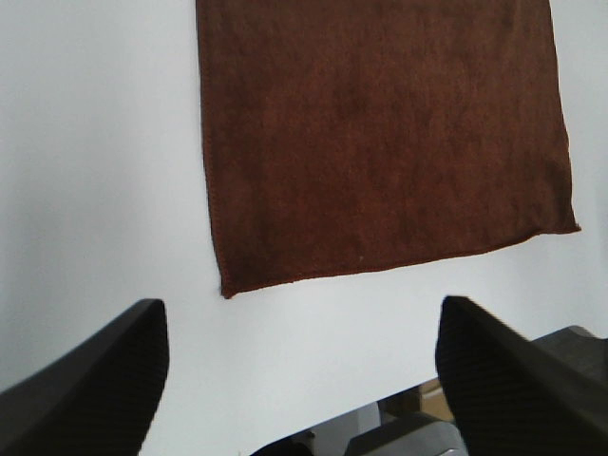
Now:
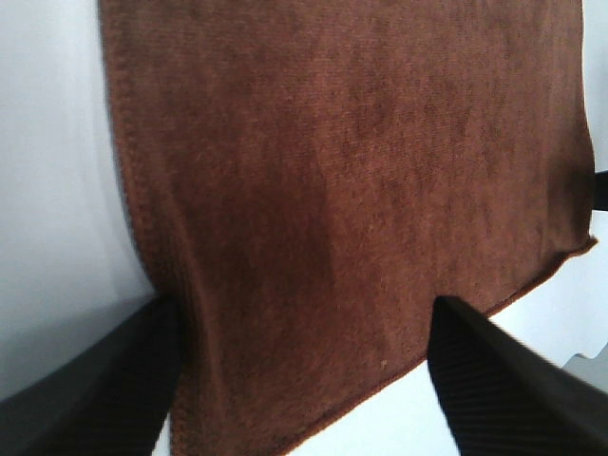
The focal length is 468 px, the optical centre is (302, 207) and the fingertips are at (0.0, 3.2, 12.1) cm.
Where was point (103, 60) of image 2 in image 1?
[199, 72]
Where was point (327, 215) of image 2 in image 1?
[317, 158]
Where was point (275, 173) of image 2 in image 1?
[284, 130]
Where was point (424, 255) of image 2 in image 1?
[394, 198]
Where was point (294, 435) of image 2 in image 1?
[293, 275]
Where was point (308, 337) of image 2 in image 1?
[304, 224]
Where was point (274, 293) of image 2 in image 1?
[283, 193]
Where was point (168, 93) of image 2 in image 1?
[228, 87]
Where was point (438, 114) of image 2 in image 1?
[403, 111]
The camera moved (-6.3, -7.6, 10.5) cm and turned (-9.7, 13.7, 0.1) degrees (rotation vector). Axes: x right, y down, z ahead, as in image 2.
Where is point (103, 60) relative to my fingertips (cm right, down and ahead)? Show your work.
Match in image 1: (199, 72)
Lens distortion: small
Without the rotation = (199, 72) rotated by (9.7, -13.7, -0.1) degrees = (59, -37)
Disparity in y = -37 - 60 = -97 px
Pixels from centre = -37 - 207 = -244 px
Depth = (focal length * move down - pixels from centre * move ahead) / disparity = (468 * (-7.6) - (-244) * 10.5) / (-97) = (-3556.8 - (-2562)) / (-97) = -994.8 / (-97) = 10.3 cm
Right of the camera = (x - centre x) * depth / focal length = (103 - 302) * 10.3 / 468 = -4.4 cm
Down from the camera = (y - centre y) * depth / focal length = (60 - 207) * 10.3 / 468 = -3.2 cm
Offset = (right, down, depth) - fingertips = (-4.4, -3.2, 10.3) - (0.0, 3.2, 12.1) = (-4.4, -6.4, -1.8) cm
Is that point where the fingertips would close? no
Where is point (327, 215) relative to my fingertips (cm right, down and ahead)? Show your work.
Match in image 1: (317, 158)
Lens distortion: small
Without the rotation = (317, 158) rotated by (9.7, -13.7, -0.1) degrees = (202, 73)
Disparity in y = 73 - 215 = -142 px
Pixels from centre = 73 - 207 = -134 px
Depth = (focal length * move down - pixels from centre * move ahead) / disparity = (468 * (-7.6) - (-134) * 10.5) / (-142) = (-3556.8 - (-1407)) / (-142) = -2149.8 / (-142) = 15.1 cm
Right of the camera = (x - centre x) * depth / focal length = (327 - 302) * 15.1 / 468 = 0.8 cm
Down from the camera = (y - centre y) * depth / focal length = (215 - 207) * 15.1 / 468 = 0.3 cm
Offset = (right, down, depth) - fingertips = (0.8, 0.3, 15.1) - (0.0, 3.2, 12.1) = (0.8, -2.9, 3.0) cm
Is that point where the fingertips would close? no
